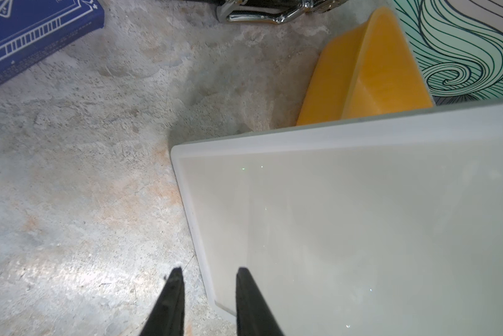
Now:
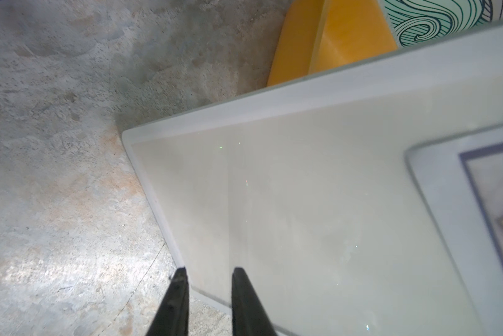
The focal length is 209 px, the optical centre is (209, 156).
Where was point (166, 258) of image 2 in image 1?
[194, 269]
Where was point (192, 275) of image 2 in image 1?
[216, 289]
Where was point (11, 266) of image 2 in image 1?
[66, 255]
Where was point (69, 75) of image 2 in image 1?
[135, 94]
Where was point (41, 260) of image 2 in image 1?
[90, 254]
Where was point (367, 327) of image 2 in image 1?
out of view
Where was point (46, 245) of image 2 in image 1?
[96, 240]
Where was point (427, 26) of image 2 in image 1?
[456, 72]
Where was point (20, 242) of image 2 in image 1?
[77, 235]
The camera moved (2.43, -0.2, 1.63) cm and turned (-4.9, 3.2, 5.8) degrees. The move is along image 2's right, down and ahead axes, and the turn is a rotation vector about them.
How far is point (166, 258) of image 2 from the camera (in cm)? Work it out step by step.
Same point in image 1: (194, 269)
Lens distortion: small, but non-square pixels can throw off triangulation
Estimated depth ≈ 20.3 cm
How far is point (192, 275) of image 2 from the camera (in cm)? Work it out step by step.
Same point in image 1: (216, 289)
Lens distortion: small, but non-square pixels can throw off triangulation
Estimated depth ≈ 19.8 cm
